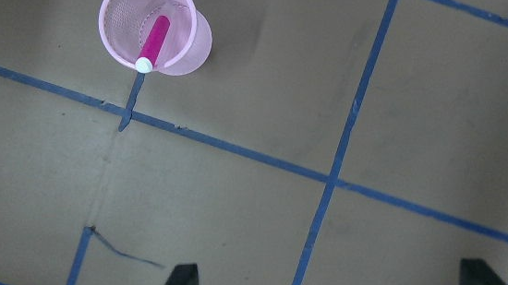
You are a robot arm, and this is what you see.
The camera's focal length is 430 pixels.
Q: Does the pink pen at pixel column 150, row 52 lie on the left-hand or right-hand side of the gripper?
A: Left.
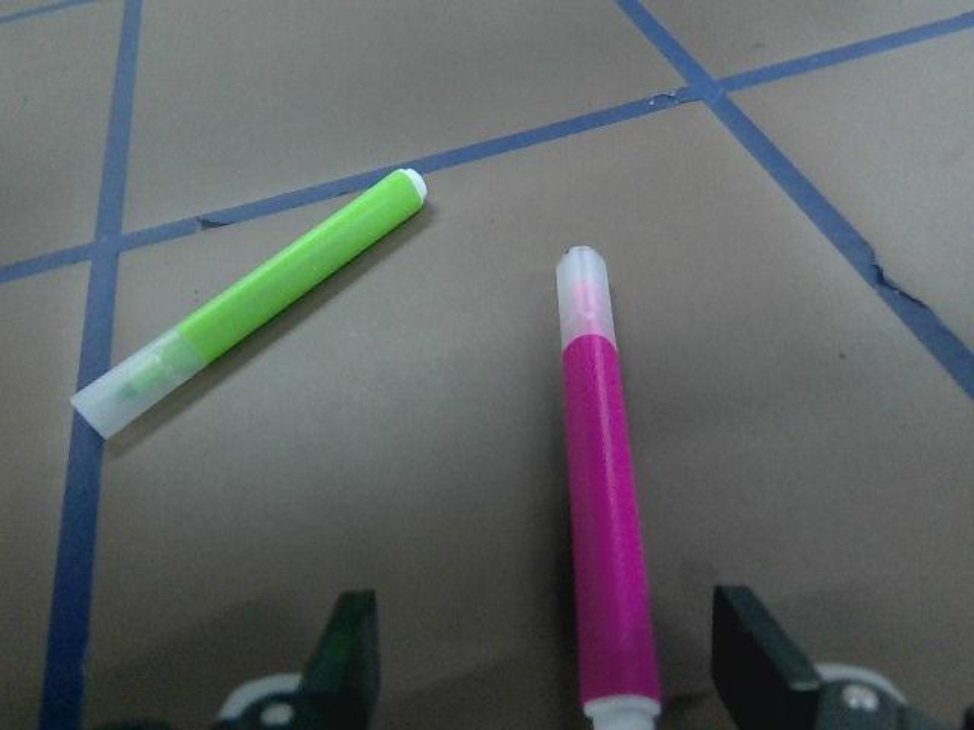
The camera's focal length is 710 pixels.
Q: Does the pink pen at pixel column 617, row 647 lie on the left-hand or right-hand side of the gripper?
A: Right.
